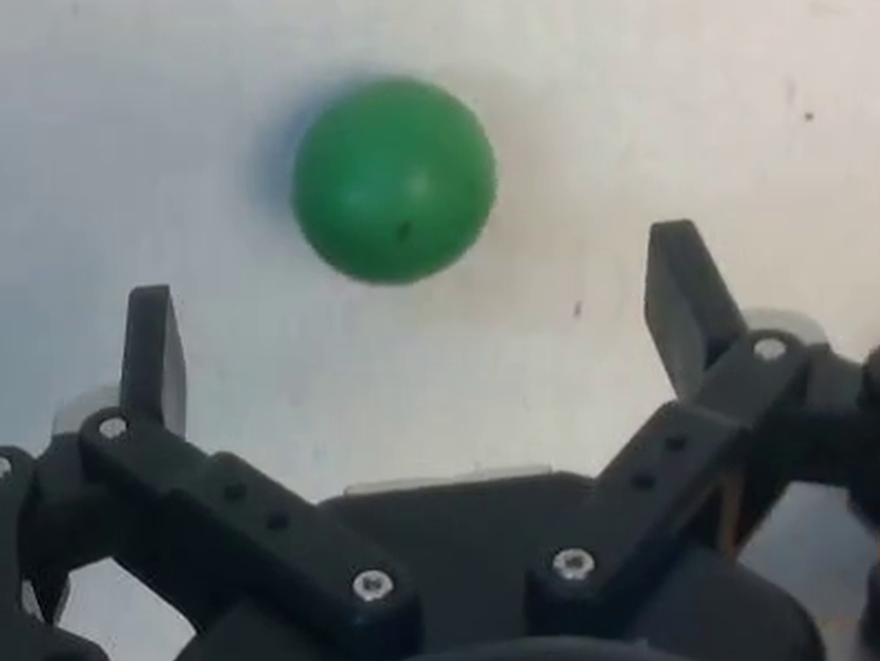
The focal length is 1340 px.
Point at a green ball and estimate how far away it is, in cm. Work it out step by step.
Position in the image: (394, 177)
Opposite edges: (319, 255), (468, 106)
Span in pixels = sqrt((468 - 319)^2 + (255 - 106)^2) = 211 px
Real span ≈ 4.4 cm
Depth = focal length * real span / span in pixels = 1340 * 4.4 / 211 = 27.9 cm
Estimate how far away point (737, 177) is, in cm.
31.6
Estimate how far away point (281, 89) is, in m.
0.31
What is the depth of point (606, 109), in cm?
30.6
